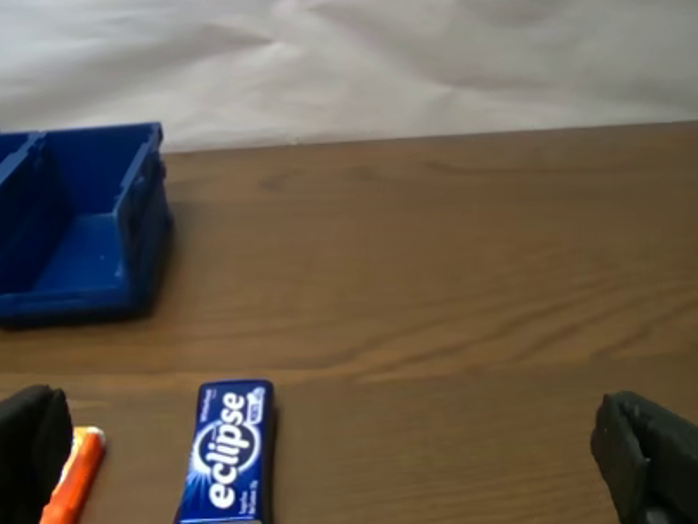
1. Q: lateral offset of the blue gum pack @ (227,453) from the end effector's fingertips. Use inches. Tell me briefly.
2.1 inches to the left, more or less.
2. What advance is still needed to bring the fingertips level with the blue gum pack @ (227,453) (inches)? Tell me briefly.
Roughly 4.1 inches.
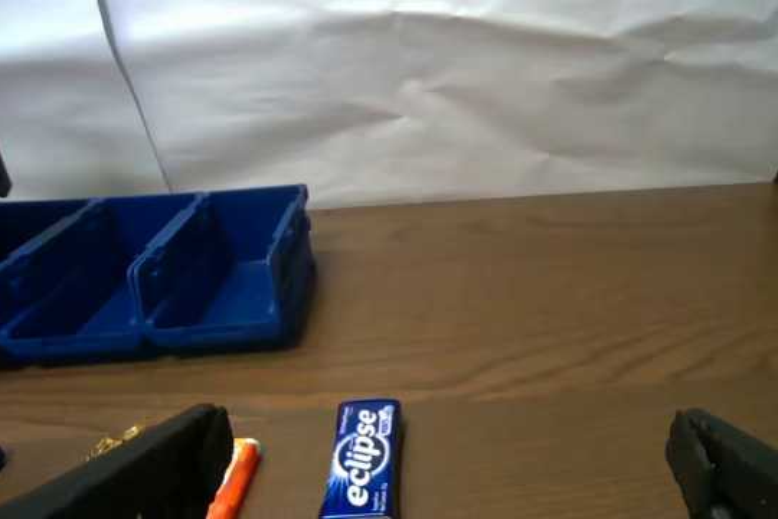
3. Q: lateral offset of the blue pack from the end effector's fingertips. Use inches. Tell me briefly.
2.1 inches to the left, more or less.
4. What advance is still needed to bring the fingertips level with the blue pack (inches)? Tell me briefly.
Roughly 4.1 inches.
